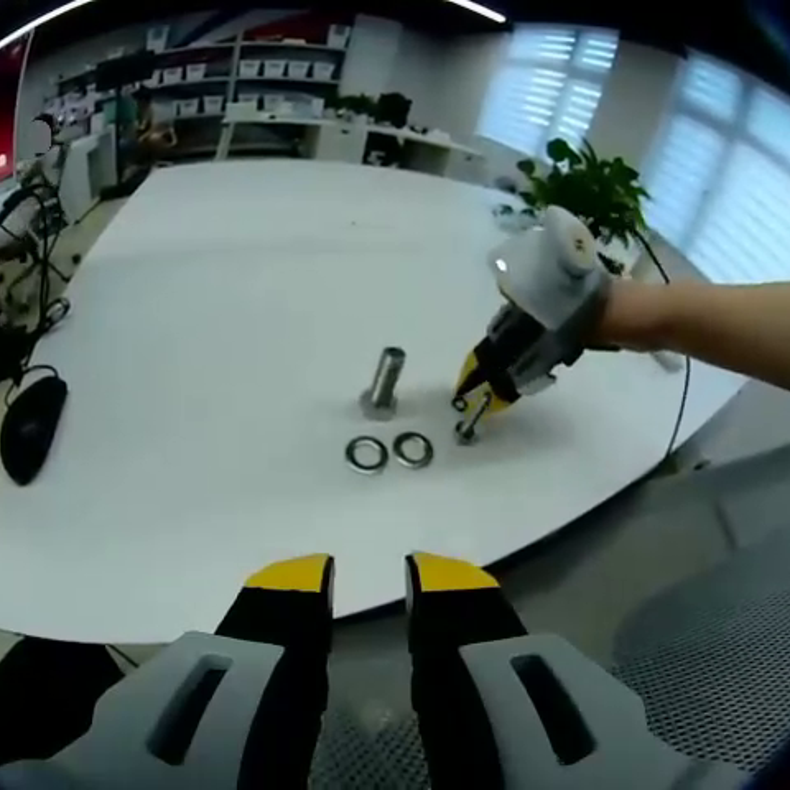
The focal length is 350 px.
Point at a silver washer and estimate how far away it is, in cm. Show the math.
Pixel: (359, 443)
Endpoints: (346, 455), (387, 455)
Apparent span = 387 - 346 = 41 px
Real span: about 3.5 cm
Depth = focal length * real span / apparent span = 350 * 3.5 / 41 = 29.9 cm
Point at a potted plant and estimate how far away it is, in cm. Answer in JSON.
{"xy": [596, 188], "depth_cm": 65.9}
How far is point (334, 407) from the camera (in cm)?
31.7
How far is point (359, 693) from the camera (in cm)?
16.8
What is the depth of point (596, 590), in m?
0.23
